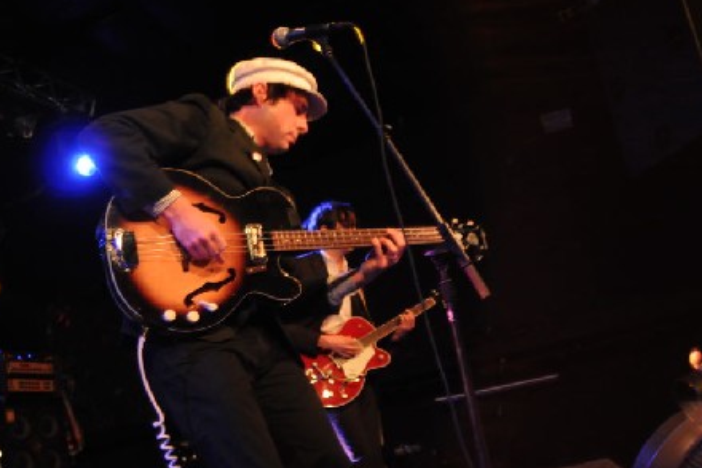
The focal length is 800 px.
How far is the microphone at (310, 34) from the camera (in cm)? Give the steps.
Edge pixels: (270, 40), (362, 31)
True span across the line of sight ≈ 35.9 cm
Span in pixels = √((362 − 270)² + (40 − 31)²) = 92 px
Distance = focal length × true span / span in pixels = 800 × 35.9 / 92 = 312.2 cm
